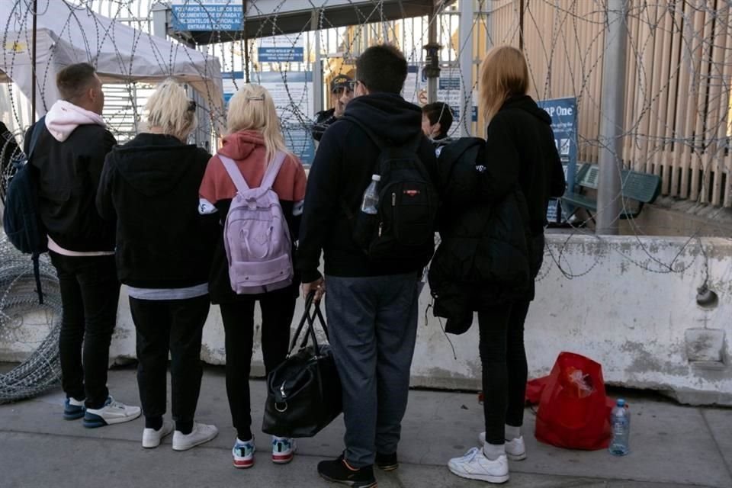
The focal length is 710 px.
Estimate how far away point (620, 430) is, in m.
3.439
